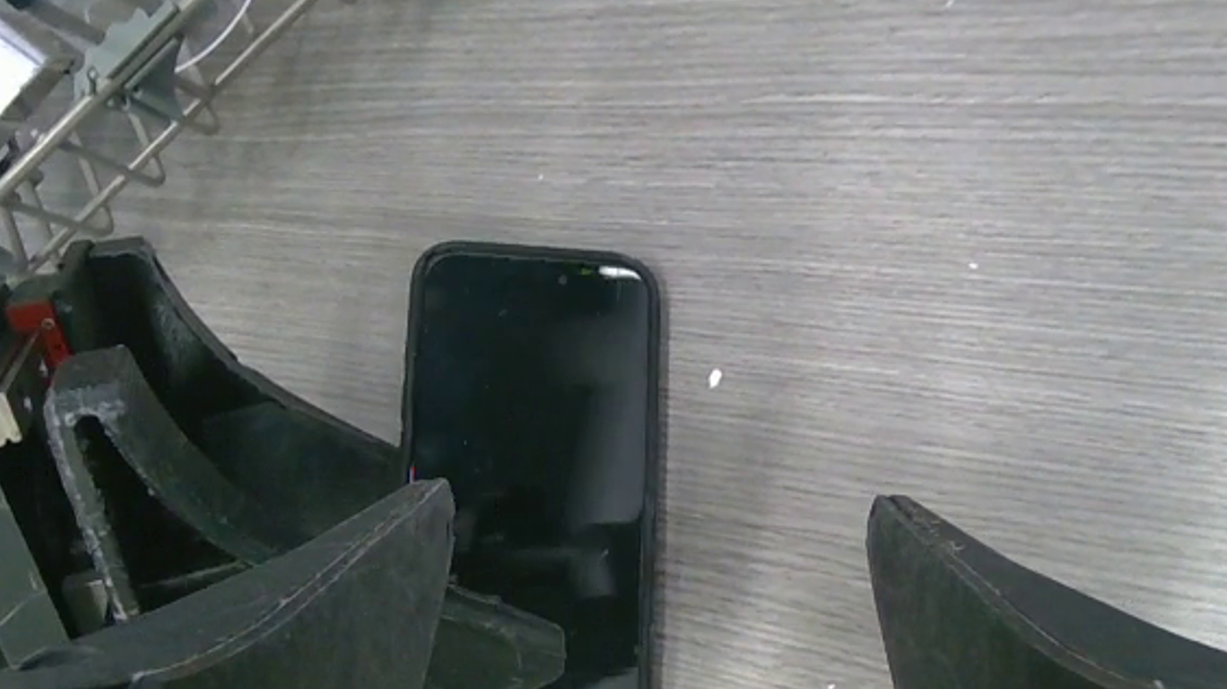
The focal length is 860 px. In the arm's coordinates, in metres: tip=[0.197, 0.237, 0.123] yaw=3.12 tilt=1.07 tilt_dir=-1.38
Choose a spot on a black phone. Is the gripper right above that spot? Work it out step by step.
Black phone: at (530, 397)
Where the gripper would land: (795, 532)
Error right in the picture: about -0.081 m
Error up in the picture: about 0.042 m
Picture right, in the arm's axes = (cos(yaw), sin(yaw)) = (cos(3.12), sin(3.12)) = (-1.000, 0.022)
Picture up, in the arm's axes = (-sin(yaw), cos(yaw)) = (-0.022, -1.000)
Move = error right * picture right + error up * picture up = -0.081 * (-1.000, 0.022) + 0.042 * (-0.022, -1.000) = (0.080, -0.044) m
Target = tip + move = (0.197, 0.237) + (0.080, -0.044) = (0.277, 0.193) m
Distance to move = sqrt(0.080^2 + (-0.044)^2) = 0.091 m
Lined up (within 0.02 m)? 0.091 >= 0.02, so no
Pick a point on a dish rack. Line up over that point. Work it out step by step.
Dish rack: at (125, 5)
Where the gripper would land: (795, 532)
Error right in the picture: about -0.176 m
Error up in the picture: about 0.151 m
Picture right, in the arm's axes = (cos(yaw), sin(yaw)) = (cos(3.12), sin(3.12)) = (-1.000, 0.022)
Picture up, in the arm's axes = (-sin(yaw), cos(yaw)) = (-0.022, -1.000)
Move = error right * picture right + error up * picture up = -0.176 * (-1.000, 0.022) + 0.151 * (-0.022, -1.000) = (0.173, -0.155) m
Target = tip + move = (0.197, 0.237) + (0.173, -0.155) = (0.370, 0.082) m
Distance to move = sqrt(0.173^2 + (-0.155)^2) = 0.232 m
Lined up before moving (within 0.02 m)? 0.232 >= 0.02, so no
